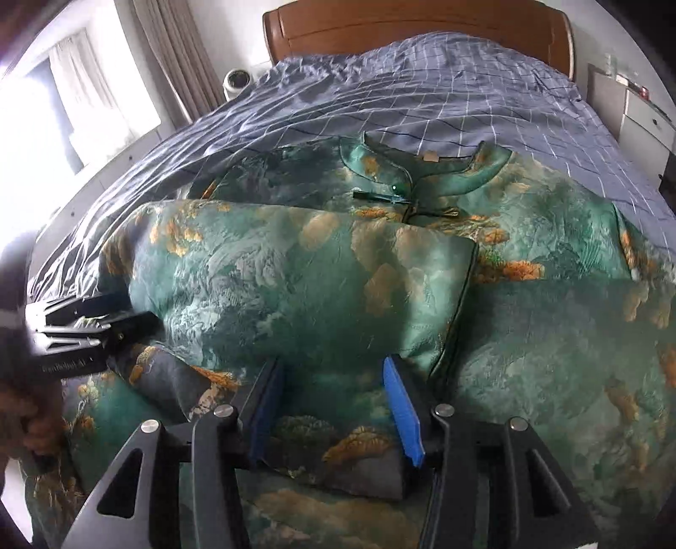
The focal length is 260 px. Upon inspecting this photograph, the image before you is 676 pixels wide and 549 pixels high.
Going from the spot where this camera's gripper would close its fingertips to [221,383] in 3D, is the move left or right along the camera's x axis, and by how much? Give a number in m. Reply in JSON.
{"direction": "left", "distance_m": 0.058}

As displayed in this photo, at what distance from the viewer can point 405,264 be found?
0.394 ft

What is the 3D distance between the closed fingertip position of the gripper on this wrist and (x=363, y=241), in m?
0.063

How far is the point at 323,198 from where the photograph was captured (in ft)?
0.647

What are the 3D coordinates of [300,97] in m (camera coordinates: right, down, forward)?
(-0.090, -0.544, 0.575)

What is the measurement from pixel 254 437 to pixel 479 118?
49.9 centimetres

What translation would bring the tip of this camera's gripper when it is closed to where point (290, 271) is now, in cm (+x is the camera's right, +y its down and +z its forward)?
(-2.4, -4.7, 0.6)

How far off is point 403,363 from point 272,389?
0.054 meters

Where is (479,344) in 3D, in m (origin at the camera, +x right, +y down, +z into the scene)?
(0.068, 0.024, 0.105)

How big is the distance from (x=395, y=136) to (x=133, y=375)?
36.3 cm

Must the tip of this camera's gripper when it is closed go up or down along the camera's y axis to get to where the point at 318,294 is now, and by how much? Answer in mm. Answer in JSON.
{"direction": "up", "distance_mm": 35}

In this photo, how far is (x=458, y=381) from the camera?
98 millimetres

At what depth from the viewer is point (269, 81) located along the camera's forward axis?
2.937 feet

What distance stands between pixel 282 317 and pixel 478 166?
20.5 cm

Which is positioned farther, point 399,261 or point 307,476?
point 399,261

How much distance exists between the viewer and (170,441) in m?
0.061

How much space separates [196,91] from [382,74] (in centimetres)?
162.5

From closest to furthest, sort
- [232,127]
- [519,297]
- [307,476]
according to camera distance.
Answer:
[307,476] < [519,297] < [232,127]

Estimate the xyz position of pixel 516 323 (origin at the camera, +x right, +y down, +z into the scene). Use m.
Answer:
(0.090, 0.016, 0.104)

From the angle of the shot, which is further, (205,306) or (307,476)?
(205,306)

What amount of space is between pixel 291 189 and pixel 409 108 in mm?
337

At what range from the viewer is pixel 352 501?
7.8 cm

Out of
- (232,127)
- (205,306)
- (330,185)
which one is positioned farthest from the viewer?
(232,127)

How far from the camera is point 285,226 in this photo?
14.8cm

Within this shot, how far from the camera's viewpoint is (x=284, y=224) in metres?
0.149

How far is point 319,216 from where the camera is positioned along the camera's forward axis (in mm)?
144

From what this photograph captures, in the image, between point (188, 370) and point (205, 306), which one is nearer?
point (188, 370)
